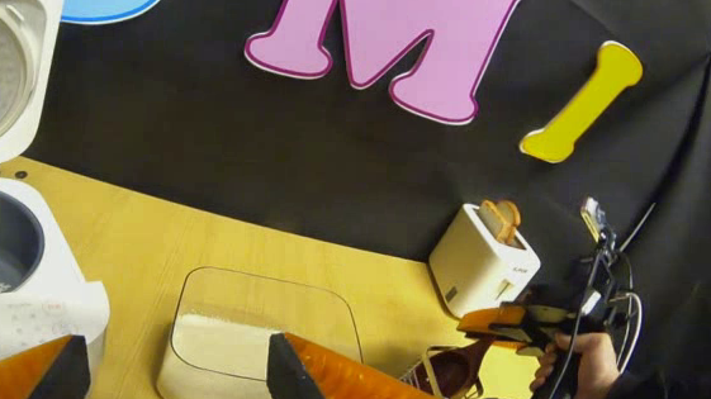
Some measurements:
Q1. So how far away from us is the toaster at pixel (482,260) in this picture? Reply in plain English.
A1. Maybe 687 mm.

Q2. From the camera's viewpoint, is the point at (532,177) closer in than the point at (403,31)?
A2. No.

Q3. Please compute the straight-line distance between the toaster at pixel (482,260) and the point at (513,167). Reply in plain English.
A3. Close to 188 mm.

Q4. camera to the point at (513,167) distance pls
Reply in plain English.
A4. 711 mm, roughly.

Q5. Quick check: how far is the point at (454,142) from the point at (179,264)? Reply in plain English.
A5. About 481 mm apart.

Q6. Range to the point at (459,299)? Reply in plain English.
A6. Depth: 722 mm.

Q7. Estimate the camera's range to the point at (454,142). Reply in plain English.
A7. Maybe 643 mm.

